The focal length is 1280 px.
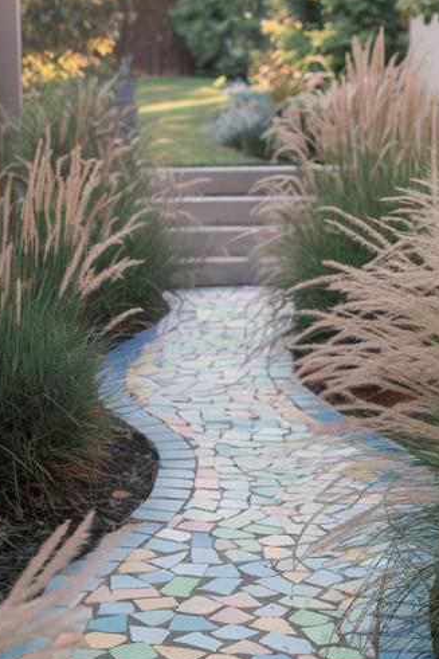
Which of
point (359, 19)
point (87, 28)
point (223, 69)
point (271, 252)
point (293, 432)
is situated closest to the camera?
point (293, 432)

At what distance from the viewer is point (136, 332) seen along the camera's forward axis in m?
7.17

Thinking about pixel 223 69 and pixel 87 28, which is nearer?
pixel 87 28

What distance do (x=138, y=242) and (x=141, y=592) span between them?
3.59 m

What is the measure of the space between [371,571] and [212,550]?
3.19ft

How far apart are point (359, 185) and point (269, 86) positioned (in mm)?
7668

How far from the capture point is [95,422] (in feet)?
15.0

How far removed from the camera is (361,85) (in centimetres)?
662

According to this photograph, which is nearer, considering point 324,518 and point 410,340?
point 410,340

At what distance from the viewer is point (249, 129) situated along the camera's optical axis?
1239 cm

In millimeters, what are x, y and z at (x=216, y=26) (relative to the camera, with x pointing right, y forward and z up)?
(-33, 20610, 4710)

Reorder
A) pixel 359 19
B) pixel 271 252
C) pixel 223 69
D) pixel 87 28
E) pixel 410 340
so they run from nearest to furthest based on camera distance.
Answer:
pixel 410 340 → pixel 271 252 → pixel 87 28 → pixel 359 19 → pixel 223 69

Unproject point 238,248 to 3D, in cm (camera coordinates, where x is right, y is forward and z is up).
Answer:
(14, 958, 59)

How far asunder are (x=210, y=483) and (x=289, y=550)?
0.71 m

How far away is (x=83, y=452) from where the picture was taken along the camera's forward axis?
4458mm

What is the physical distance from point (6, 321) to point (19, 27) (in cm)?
498

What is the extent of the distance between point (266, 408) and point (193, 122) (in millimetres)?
9690

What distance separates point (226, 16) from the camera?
20.7m

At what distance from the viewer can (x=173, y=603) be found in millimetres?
3697

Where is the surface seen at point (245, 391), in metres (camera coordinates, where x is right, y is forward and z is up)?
(0.12, 6.02, -0.29)

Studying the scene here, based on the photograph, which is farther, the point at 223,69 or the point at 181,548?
the point at 223,69

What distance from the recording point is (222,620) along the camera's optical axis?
358cm

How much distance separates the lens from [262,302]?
8120mm
